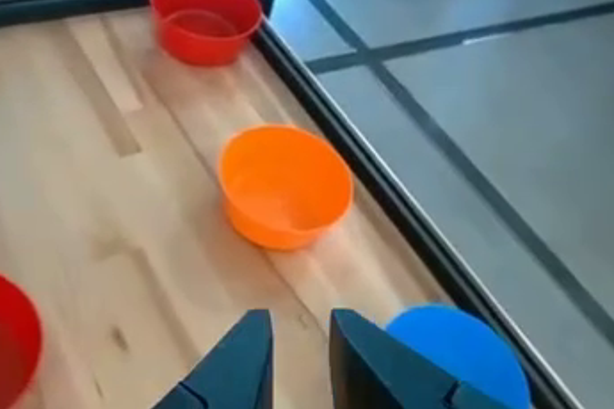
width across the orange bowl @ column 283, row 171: 11.4 cm
